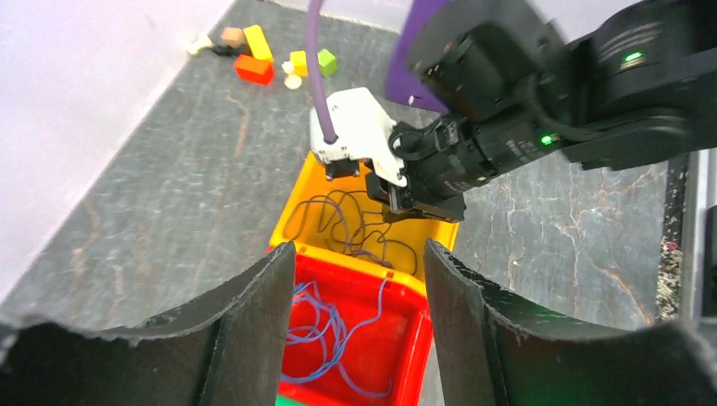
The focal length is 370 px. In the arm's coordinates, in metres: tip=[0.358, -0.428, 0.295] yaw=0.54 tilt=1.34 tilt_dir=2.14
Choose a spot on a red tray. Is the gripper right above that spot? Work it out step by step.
Red tray: pixel (384, 357)
Where the gripper would land: (384, 333)
Offset right in the image ≈ -0.001 m
Offset up in the image ≈ -0.024 m
Image right, in the arm's axes = (cos(yaw), sin(yaw)) = (cos(0.54), sin(0.54)) = (0.858, 0.514)
Image up, in the arm's axes = (-sin(yaw), cos(yaw)) = (-0.514, 0.858)
Move = offset right × image right + offset up × image up = -0.001 × (0.858, 0.514) + (-0.024) × (-0.514, 0.858) = (0.011, -0.021) m
Goal = tip + move = (0.358, -0.428) + (0.011, -0.021) = (0.369, -0.449) m
Length of the move = √(0.011² + (-0.021)²) = 0.024 m
Lined up (within 0.02 m)? 0.024 ≥ 0.02, so no
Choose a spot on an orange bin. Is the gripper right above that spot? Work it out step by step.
Orange bin: pixel (312, 226)
Where the gripper would land: (384, 333)
Offset right in the image ≈ -0.081 m
Offset up in the image ≈ 0.118 m
Image right, in the arm's axes = (cos(yaw), sin(yaw)) = (cos(0.54), sin(0.54)) = (0.858, 0.514)
Image up, in the arm's axes = (-sin(yaw), cos(yaw)) = (-0.514, 0.858)
Move = offset right × image right + offset up × image up = -0.081 × (0.858, 0.514) + 0.118 × (-0.514, 0.858) = (-0.130, 0.060) m
Goal = tip + move = (0.358, -0.428) + (-0.130, 0.060) = (0.228, -0.368) m
Length of the move = √((-0.130)² + 0.060²) = 0.143 m
Lined up (within 0.02 m)? 0.143 ≥ 0.02, so no
